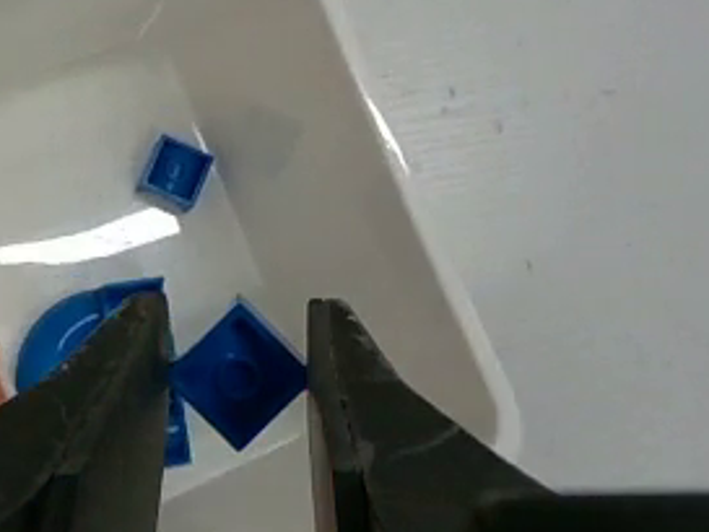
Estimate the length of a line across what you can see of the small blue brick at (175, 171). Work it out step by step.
True size ≈ 1.8 cm
Endpoints: (161, 201), (190, 143)
Size in the image = √((190 - 161)² + (201 - 143)²) = 65 px
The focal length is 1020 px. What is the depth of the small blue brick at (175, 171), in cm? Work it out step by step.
Distance = focal length × true size / size in the image = 1020 × 1.8 / 65 = 28.2 cm
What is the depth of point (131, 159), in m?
0.284
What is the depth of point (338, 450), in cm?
9.2
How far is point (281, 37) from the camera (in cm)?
22.8
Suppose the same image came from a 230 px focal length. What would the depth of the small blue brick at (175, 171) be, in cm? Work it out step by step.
Distance = focal length × true size / size in the image = 230 × 1.8 / 65 = 6.4 cm
